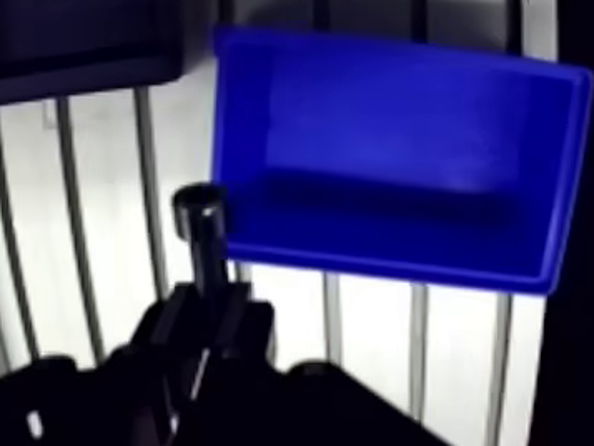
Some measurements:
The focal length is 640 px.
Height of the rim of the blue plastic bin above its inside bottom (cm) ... 7.3 centimetres
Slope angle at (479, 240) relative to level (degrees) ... 86 deg
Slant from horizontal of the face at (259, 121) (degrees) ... 57 deg
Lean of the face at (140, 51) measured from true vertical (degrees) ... 27 deg
